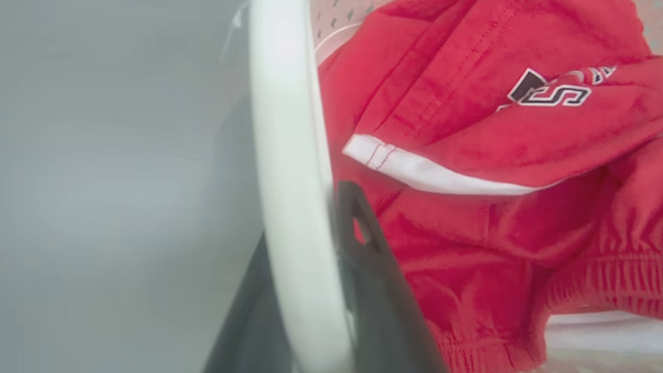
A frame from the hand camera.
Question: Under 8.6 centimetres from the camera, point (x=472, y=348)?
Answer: No

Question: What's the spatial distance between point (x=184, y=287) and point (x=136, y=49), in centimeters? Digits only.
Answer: 13.2

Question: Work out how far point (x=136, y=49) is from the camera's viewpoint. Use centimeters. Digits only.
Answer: 21.5

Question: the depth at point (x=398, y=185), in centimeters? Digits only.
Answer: 19.7

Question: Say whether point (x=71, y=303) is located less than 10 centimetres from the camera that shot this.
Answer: No

